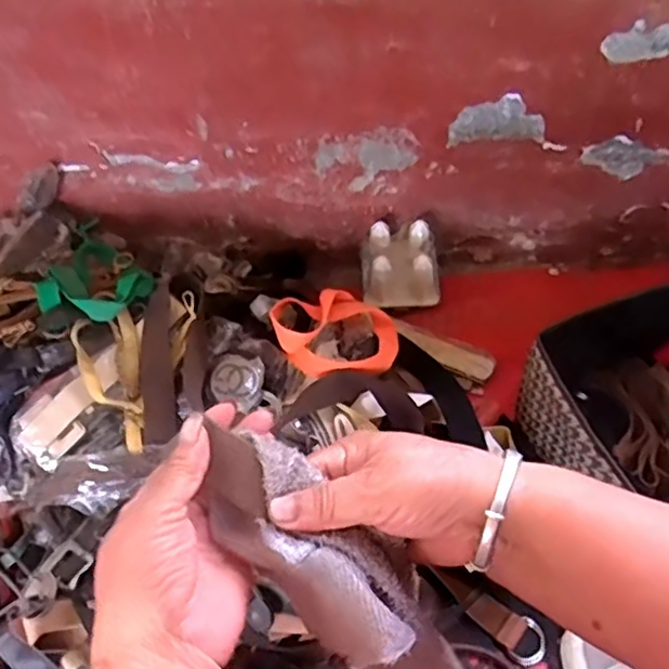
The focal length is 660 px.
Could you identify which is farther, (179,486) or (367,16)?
(367,16)

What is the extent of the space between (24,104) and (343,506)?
0.83m

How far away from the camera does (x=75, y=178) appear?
100.7 cm

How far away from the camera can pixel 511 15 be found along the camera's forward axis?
2.688 ft

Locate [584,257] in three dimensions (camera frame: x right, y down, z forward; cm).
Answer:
(42.8, -13.3, 113.0)

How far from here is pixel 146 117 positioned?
0.92 metres

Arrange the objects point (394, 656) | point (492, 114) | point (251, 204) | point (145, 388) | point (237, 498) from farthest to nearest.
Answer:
point (251, 204)
point (492, 114)
point (145, 388)
point (237, 498)
point (394, 656)

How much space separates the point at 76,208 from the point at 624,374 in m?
0.87

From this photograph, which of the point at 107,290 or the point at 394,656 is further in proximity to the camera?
the point at 107,290

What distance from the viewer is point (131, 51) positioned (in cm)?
84.3

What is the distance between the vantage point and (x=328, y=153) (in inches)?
38.37

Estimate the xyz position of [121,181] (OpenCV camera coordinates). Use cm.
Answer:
(-32.6, -23.5, 100.8)

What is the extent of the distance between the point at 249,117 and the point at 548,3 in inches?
16.32

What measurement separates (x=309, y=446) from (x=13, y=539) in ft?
1.30

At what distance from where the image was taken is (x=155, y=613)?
284 millimetres

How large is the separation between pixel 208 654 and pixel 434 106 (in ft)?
2.62

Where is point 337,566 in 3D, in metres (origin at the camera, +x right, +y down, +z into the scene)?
(0.001, 0.112, 0.317)

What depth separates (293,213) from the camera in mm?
1059

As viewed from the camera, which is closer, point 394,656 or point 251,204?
point 394,656

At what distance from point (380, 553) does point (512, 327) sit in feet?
2.71

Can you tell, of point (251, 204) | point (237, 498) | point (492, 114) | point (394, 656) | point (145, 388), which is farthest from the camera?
point (251, 204)

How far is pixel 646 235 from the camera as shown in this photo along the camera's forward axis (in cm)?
109.7

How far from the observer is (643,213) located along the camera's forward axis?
1.06 metres
